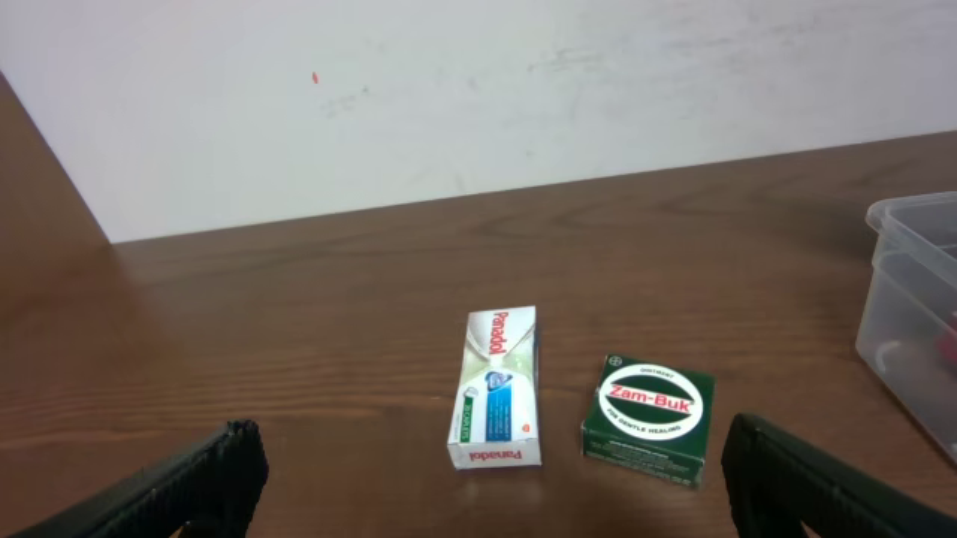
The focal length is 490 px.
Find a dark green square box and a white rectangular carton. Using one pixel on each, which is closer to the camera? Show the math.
Dark green square box: pixel (648, 419), depth ≈ 26.1 cm
White rectangular carton: pixel (497, 387), depth ≈ 29.0 cm
Depths: 26.1 < 29.0
Closer: dark green square box
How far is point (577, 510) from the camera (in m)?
0.250
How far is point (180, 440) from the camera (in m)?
0.331
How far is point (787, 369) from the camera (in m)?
0.307
